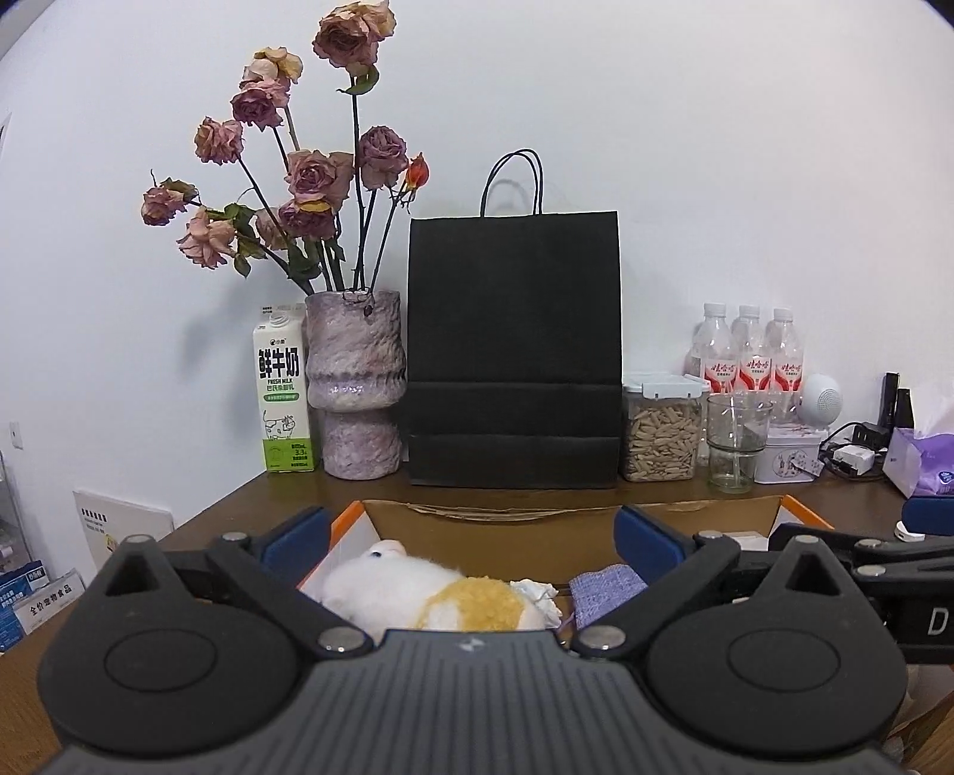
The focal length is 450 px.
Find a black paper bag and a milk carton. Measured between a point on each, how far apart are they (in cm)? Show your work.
Black paper bag: at (514, 362), depth ~ 51.1 cm
Milk carton: at (276, 337), depth ~ 55.6 cm
Offset in the image plane ~ 31.5 cm
Depth offset = 55.6 - 51.1 = 4.5 cm
Straight-line distance = sqrt(offset in the image plane**2 + depth offset**2) = sqrt(31.5**2 + 4.5**2) = 31.8 cm
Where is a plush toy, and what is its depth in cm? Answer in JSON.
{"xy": [382, 590], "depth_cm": 20.1}
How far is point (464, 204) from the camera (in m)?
0.590
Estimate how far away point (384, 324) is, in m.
0.534
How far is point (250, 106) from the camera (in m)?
0.343
